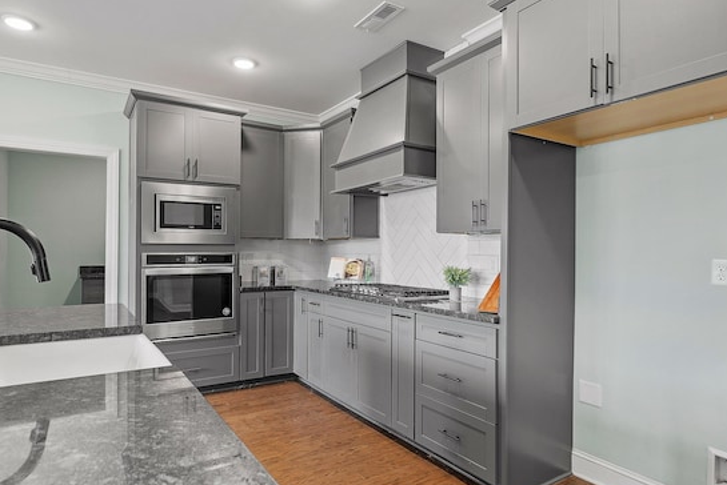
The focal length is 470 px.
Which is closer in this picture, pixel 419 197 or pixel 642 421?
pixel 642 421

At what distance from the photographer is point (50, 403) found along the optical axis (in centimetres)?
85

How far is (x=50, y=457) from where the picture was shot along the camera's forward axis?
24.8 inches

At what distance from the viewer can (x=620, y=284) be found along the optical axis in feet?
7.95

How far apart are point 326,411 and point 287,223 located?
1.86 meters

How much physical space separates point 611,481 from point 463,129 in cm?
203

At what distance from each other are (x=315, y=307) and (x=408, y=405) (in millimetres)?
1363

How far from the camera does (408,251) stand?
3842 mm

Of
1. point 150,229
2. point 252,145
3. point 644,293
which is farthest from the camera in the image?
point 252,145

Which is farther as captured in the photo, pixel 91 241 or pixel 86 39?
pixel 91 241

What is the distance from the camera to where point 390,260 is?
4049 mm

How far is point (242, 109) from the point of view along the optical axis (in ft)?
14.4

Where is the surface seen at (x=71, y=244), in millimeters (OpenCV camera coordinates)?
(-3634, 25, 5680)

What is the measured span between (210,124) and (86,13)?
4.01ft

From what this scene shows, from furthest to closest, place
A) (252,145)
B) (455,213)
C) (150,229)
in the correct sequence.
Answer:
1. (252,145)
2. (150,229)
3. (455,213)

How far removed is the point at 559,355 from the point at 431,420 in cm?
79

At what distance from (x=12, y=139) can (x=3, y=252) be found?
6.72 feet

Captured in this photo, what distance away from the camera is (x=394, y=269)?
400 centimetres

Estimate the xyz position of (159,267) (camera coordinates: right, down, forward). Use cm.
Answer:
(-162, 20, 365)

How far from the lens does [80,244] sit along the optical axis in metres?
5.74

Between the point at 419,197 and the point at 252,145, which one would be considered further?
the point at 252,145

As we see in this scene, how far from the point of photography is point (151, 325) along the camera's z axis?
11.9 feet

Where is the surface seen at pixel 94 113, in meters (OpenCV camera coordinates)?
(-2.28, -1.09, 3.89)
